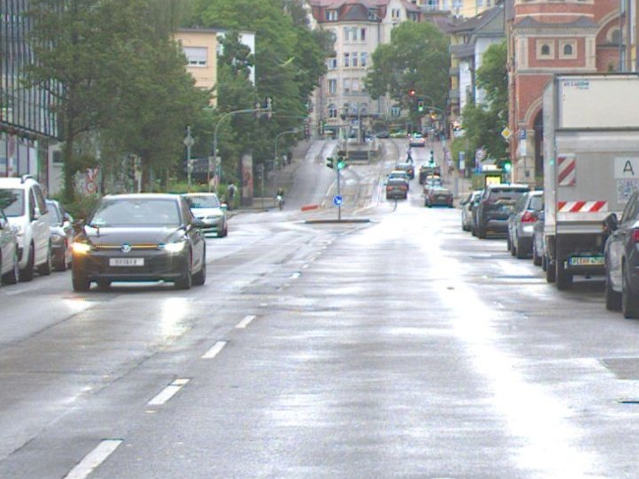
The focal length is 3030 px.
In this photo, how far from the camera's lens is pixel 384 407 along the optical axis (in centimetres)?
1973

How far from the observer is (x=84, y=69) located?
74836 millimetres

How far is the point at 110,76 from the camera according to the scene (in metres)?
76.8

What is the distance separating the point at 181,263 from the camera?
45.7 m

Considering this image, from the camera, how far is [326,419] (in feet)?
62.9

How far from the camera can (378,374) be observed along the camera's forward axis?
2366cm

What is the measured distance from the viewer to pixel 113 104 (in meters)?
77.4

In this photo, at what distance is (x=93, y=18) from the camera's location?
76221 mm

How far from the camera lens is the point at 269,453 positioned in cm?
1657
